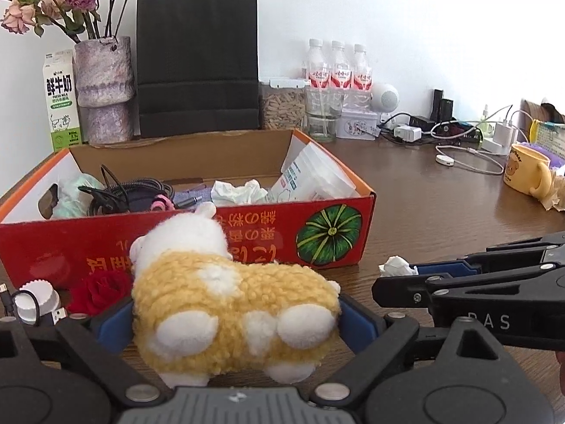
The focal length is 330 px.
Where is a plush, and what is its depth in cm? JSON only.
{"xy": [211, 314], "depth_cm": 12.0}
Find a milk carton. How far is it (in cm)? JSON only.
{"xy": [61, 101], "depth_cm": 61.5}
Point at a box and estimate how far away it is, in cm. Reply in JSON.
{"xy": [61, 252], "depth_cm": 23.0}
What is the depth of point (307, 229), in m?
0.254
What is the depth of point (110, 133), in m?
0.660
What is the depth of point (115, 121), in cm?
65.5
